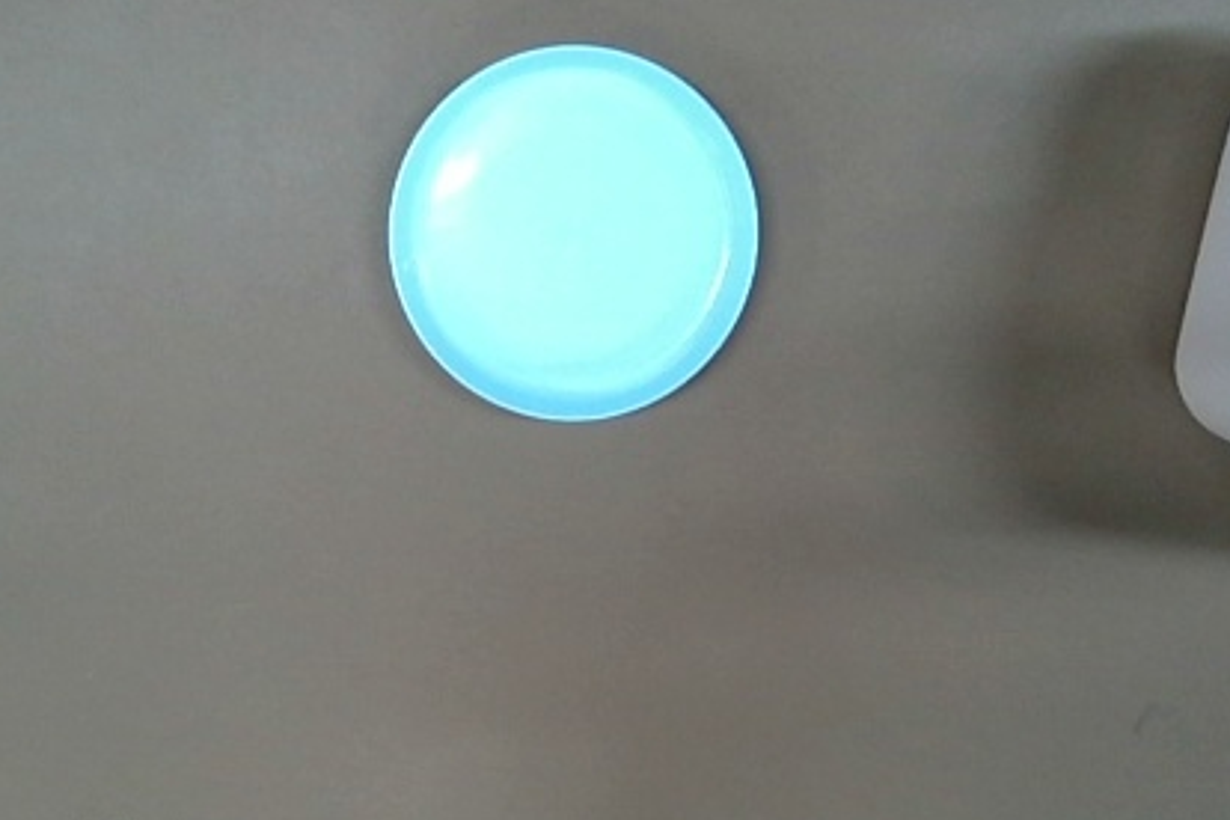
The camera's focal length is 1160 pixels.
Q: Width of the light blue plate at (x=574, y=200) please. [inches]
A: 7 inches
